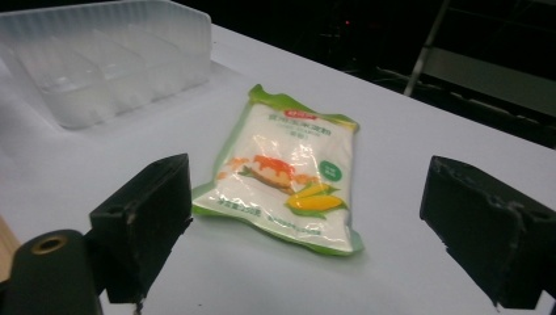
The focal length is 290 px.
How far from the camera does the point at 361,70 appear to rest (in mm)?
2100

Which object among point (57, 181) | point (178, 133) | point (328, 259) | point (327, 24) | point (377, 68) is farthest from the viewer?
point (377, 68)

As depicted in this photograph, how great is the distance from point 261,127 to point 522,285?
0.26 metres

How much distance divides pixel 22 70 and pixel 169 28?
0.24m

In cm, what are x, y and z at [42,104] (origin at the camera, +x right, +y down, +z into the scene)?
(-25.6, -5.7, 30.8)

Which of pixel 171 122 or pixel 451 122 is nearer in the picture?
pixel 171 122

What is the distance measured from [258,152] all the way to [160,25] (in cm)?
32.8

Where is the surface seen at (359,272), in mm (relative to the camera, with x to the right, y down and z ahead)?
(66, 92, 227)

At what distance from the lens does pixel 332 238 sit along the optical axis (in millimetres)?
235

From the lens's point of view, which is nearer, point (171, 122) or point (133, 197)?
point (133, 197)

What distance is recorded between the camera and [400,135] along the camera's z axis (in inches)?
15.25

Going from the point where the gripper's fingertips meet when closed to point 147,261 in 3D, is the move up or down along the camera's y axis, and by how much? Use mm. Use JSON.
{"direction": "down", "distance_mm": 19}

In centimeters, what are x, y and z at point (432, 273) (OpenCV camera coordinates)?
(12.7, 9.6, 23.2)

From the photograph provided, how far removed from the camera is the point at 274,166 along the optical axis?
0.896 ft

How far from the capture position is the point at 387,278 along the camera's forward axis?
0.23 m

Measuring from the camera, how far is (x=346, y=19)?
6.274ft

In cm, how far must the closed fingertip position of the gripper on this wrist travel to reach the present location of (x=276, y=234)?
13.5

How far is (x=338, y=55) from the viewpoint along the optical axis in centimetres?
207.9

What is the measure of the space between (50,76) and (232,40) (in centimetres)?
33.9

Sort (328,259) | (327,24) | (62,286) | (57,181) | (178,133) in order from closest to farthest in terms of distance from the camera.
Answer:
(62,286) < (328,259) < (57,181) < (178,133) < (327,24)

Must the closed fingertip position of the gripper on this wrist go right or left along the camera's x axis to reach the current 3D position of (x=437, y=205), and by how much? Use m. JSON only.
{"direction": "right", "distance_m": 0.039}

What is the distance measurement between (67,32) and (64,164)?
21.1 centimetres

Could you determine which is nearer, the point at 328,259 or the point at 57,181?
the point at 328,259

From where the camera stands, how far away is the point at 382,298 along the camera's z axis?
21.2 cm

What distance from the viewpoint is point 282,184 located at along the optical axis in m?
0.26

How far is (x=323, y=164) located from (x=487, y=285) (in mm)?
217

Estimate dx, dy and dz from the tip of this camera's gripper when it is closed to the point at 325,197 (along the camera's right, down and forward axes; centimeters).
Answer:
(3.5, 3.0, 14.5)
